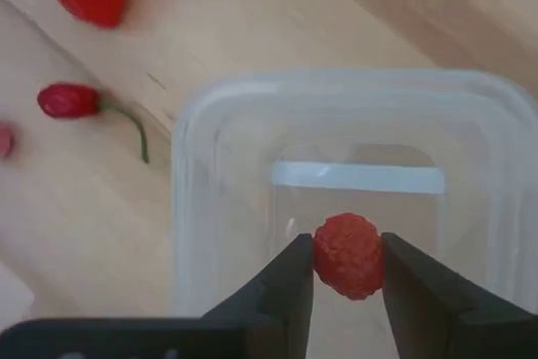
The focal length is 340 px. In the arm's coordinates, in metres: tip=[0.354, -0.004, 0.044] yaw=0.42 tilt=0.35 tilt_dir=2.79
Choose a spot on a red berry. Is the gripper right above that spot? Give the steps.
Red berry: at (348, 255)
Where the gripper would land: (350, 244)
Offset right in the image ≈ 0.001 m
Offset up in the image ≈ 0.000 m
Image right, in the arm's axes = (cos(yaw), sin(yaw)) = (cos(0.42), sin(0.42)) = (0.913, 0.408)
Image up, in the arm's axes = (-sin(yaw), cos(yaw)) = (-0.408, 0.913)
Move = offset right · image right + offset up · image up = 0.001 · (0.913, 0.408) + 0.000 · (-0.408, 0.913) = (0.001, 0.000) m
New position = tip + move = (0.354, -0.004) + (0.001, 0.000) = (0.355, -0.004) m
Distance to move = √(0.001² + 0.000²) = 0.001 m
Lined up (within 0.02 m)? 0.001 < 0.02, so yes
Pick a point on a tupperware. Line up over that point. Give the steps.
Tupperware: at (361, 185)
Where the gripper would land: (350, 244)
Offset right in the image ≈ -0.004 m
Offset up in the image ≈ 0.013 m
Image right, in the arm's axes = (cos(yaw), sin(yaw)) = (cos(0.42), sin(0.42)) = (0.913, 0.408)
Image up, in the arm's axes = (-sin(yaw), cos(yaw)) = (-0.408, 0.913)
Move = offset right · image right + offset up · image up = -0.004 · (0.913, 0.408) + 0.013 · (-0.408, 0.913) = (-0.009, 0.010) m
New position = tip + move = (0.354, -0.004) + (-0.009, 0.010) = (0.345, 0.006) m
Distance to move = √((-0.009)² + 0.010²) = 0.013 m
Lined up already (within 0.02 m)? 0.013 < 0.02, so yes
